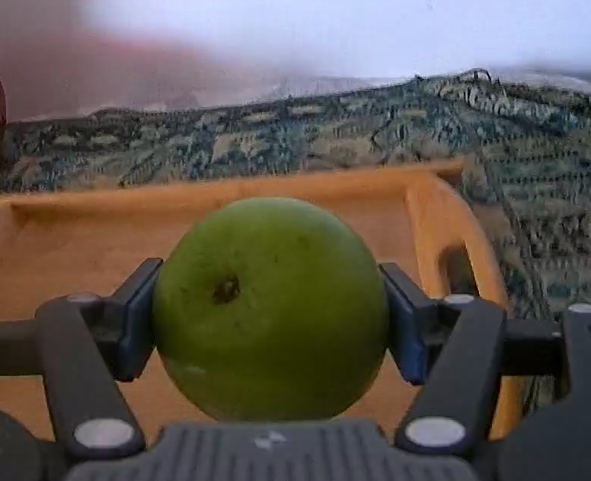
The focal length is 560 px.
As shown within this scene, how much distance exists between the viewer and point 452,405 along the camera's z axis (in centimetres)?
6.9

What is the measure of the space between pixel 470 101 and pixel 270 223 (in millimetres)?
463

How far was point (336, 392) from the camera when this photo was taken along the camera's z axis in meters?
0.112

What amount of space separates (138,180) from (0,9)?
36.6 centimetres

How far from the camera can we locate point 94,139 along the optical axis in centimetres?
56.9

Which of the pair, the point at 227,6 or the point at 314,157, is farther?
the point at 227,6

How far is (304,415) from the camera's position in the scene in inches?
4.42

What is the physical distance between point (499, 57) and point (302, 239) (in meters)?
0.597

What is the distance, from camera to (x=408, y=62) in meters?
0.634

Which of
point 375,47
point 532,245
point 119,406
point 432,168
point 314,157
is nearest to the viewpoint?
point 119,406

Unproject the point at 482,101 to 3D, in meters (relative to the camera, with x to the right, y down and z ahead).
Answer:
(0.181, -0.128, 0.513)

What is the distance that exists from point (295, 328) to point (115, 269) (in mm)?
293

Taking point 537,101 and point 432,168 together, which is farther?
point 537,101

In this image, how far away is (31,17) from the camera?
625mm

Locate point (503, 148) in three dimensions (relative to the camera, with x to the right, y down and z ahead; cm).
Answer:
(17.6, -7.3, 45.2)

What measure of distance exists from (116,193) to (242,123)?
0.186 metres

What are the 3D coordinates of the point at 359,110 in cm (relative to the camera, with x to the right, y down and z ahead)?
(6.4, -12.6, 54.7)

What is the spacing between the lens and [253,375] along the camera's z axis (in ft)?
0.357

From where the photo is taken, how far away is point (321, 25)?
2.015 feet

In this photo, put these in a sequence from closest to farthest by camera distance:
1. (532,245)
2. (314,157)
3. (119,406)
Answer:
1. (119,406)
2. (532,245)
3. (314,157)

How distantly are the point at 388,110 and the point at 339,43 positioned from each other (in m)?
0.140

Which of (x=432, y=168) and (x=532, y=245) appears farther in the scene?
(x=432, y=168)

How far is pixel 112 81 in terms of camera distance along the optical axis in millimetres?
675
